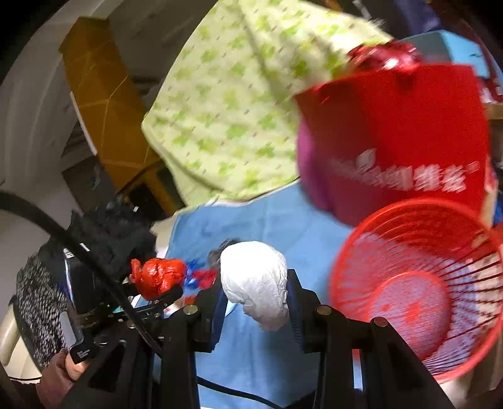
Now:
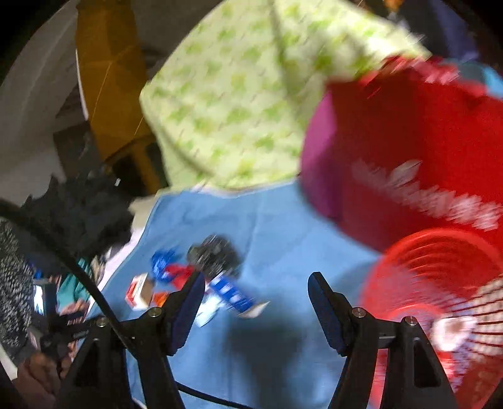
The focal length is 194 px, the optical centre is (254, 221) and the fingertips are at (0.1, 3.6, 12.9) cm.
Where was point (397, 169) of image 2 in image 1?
[360, 159]
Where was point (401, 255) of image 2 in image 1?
[374, 230]
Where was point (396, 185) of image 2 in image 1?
[362, 171]
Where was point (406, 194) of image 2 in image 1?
[373, 177]
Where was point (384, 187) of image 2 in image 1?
[354, 175]
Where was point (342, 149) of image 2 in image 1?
[318, 150]
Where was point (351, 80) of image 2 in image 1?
[308, 89]
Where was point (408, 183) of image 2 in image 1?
[371, 168]
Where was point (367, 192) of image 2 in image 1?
[347, 181]
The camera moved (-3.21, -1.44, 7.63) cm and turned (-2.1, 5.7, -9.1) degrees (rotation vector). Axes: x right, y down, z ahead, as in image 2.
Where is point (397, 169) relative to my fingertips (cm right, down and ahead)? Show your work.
Match in image 1: (360, 159)
Lens distortion: too large to triangulate
Depth by eye ≈ 19.4 cm
Right of the camera ≈ 18.5 cm
Down from the camera ≈ -6.8 cm
From the fingertips = (right, down, depth) − fingertips = (18.5, -6.8, 19.4) − (0.1, 3.6, 12.9) = (18.4, -10.4, 6.5) cm
Between the fingers? no
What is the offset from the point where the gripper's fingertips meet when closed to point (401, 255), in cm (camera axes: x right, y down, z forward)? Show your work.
Match in image 1: (374, 230)
Lens distortion: too large to triangulate
Depth by eye ≈ 17.3 cm
Right of the camera ≈ 16.9 cm
Down from the camera ≈ 3.9 cm
From the fingertips = (right, down, depth) − fingertips = (16.9, 3.9, 17.3) − (0.1, 3.6, 12.9) = (16.8, 0.3, 4.4) cm
Between the fingers? no
